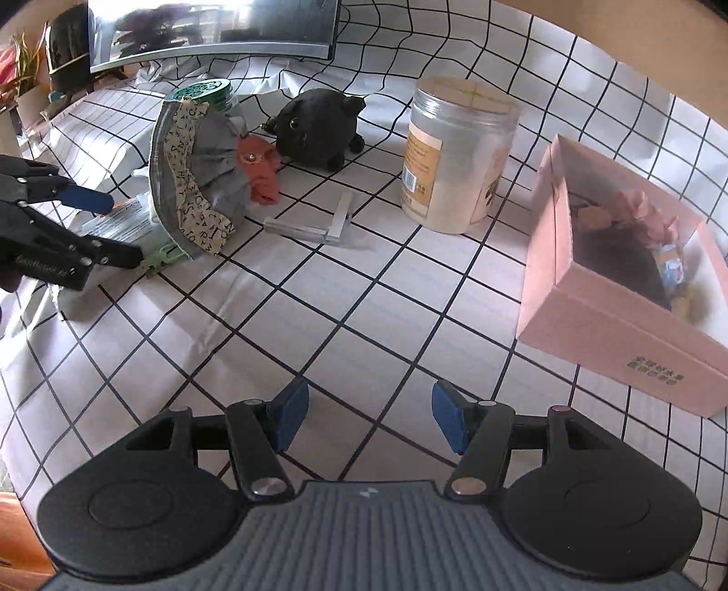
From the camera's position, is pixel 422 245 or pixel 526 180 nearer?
pixel 422 245

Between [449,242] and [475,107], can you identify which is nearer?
[475,107]

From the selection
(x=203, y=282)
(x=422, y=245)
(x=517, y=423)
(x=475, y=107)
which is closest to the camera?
(x=517, y=423)

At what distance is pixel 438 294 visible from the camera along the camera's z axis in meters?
0.211

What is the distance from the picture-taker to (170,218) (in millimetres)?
205

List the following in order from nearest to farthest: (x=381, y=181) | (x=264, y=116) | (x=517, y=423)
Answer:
(x=517, y=423), (x=381, y=181), (x=264, y=116)

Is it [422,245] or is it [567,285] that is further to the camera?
[422,245]

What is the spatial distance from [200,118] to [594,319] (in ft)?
0.986

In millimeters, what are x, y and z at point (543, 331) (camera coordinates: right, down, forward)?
(100, 13, 179)

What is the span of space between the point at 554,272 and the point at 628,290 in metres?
0.042

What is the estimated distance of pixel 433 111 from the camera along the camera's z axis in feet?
0.593

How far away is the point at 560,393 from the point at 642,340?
2.36 inches

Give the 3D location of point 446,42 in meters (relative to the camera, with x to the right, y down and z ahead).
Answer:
(0.087, -0.305, 0.293)

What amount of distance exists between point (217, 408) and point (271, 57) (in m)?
0.460

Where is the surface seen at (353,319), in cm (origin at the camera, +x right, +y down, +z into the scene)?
(-1.0, 0.6, 19.6)

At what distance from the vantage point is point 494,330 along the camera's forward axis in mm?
198

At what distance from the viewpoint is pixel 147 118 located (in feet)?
0.944

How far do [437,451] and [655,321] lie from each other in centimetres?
13.7

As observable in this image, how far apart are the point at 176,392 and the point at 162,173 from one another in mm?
159

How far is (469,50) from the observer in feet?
0.942

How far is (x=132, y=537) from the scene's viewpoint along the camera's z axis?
0.110 feet

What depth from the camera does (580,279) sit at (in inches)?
5.63

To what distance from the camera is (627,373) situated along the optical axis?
0.169 meters
